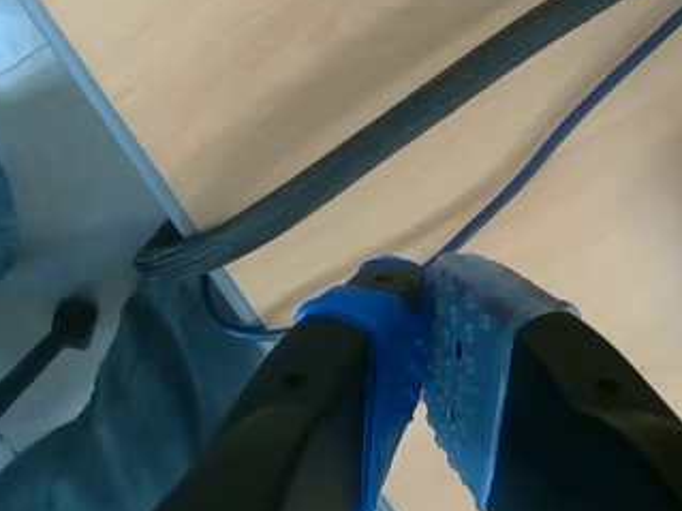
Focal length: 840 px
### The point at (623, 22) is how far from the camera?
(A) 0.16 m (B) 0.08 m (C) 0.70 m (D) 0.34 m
(D)

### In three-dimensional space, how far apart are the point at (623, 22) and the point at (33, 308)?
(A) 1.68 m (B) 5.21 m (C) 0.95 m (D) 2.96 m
(C)

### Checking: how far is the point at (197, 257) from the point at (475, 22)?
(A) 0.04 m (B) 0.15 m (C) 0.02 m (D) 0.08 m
(B)

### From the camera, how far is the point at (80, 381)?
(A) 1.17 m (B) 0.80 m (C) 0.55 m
(A)

